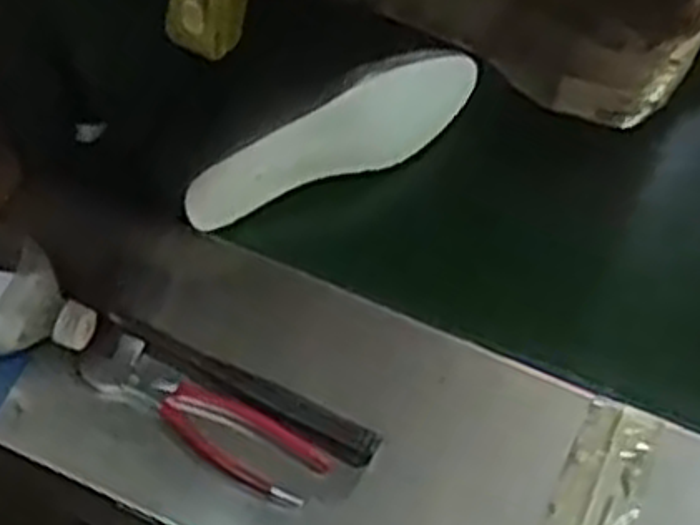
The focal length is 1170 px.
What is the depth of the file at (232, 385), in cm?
80.3
